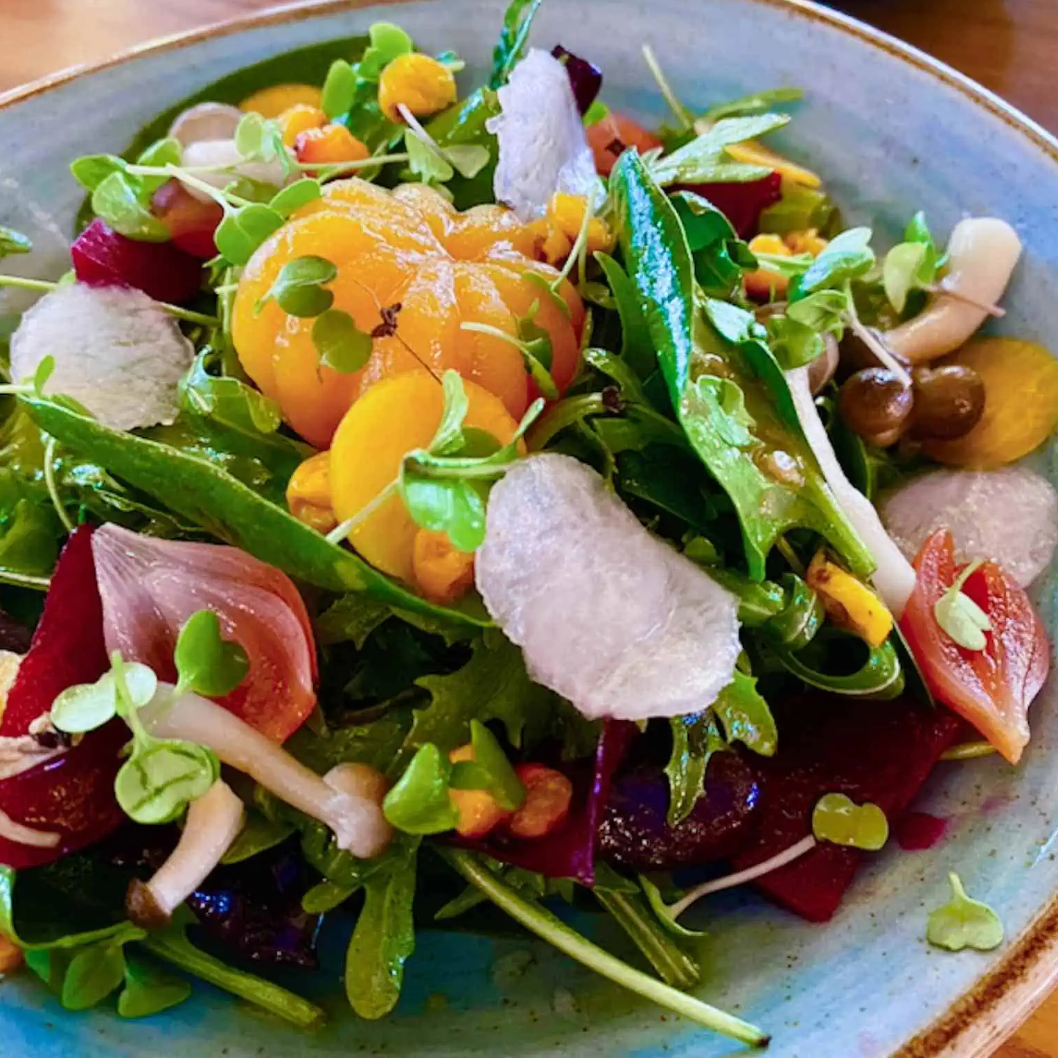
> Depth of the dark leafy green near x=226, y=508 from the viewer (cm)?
25.8 cm, roughly.
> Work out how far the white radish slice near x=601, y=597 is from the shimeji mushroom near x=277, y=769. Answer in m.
approx 0.057 m
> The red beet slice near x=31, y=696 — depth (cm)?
That's 26.0 cm.
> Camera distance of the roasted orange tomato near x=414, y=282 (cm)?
About 27.1 cm from the camera.
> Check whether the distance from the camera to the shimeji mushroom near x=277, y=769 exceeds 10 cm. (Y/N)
Y.
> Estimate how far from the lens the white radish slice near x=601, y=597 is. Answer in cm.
Around 25.0 cm.
